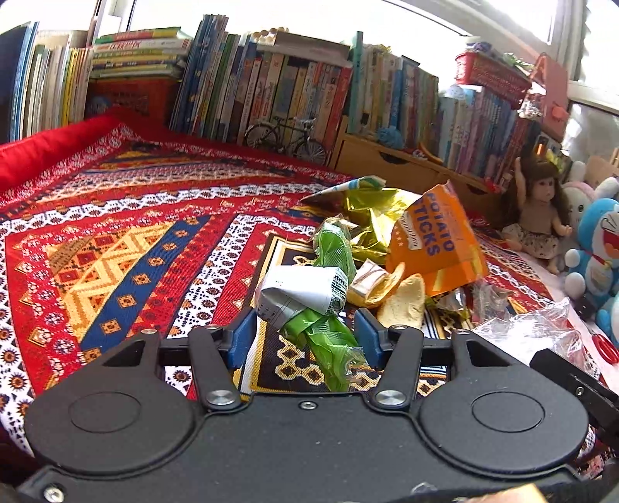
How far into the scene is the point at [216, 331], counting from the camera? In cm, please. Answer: About 9.8 cm
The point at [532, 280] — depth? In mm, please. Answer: About 396 mm
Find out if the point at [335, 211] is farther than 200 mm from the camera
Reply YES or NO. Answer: YES
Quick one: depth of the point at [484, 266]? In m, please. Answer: About 0.304 m
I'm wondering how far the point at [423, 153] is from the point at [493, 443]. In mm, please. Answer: About 672 mm
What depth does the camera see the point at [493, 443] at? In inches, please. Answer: About 1.5 in
